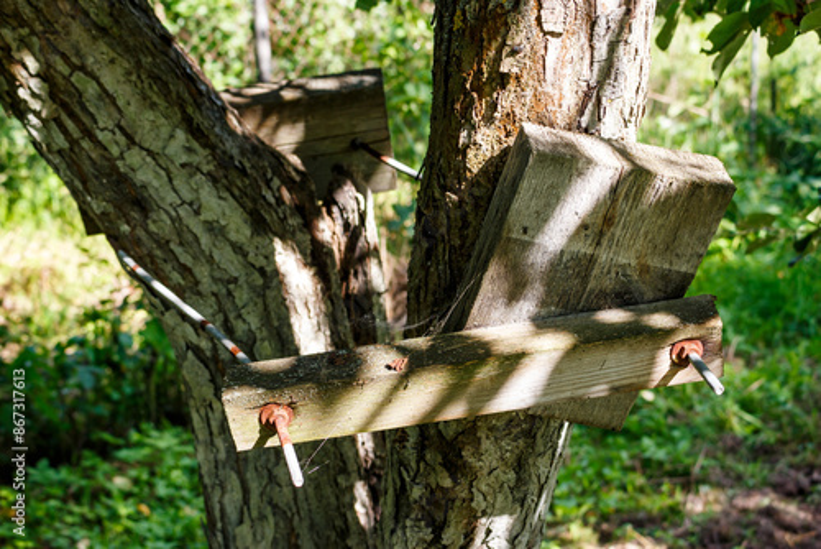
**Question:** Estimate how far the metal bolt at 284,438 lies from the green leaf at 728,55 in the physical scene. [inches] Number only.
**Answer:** 30.9

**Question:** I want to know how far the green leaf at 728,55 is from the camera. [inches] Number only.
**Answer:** 52.2

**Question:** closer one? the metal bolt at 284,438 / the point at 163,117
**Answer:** metal bolt at 284,438

